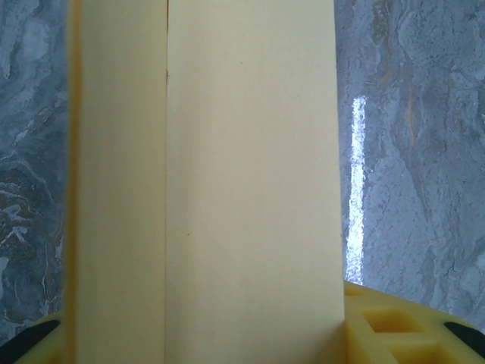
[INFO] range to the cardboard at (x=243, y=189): 0.061m.
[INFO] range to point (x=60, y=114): 0.165m.
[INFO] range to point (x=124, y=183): 0.055m.
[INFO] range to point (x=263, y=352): 0.058m.
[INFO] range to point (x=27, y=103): 0.164m.
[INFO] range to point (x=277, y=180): 0.062m.
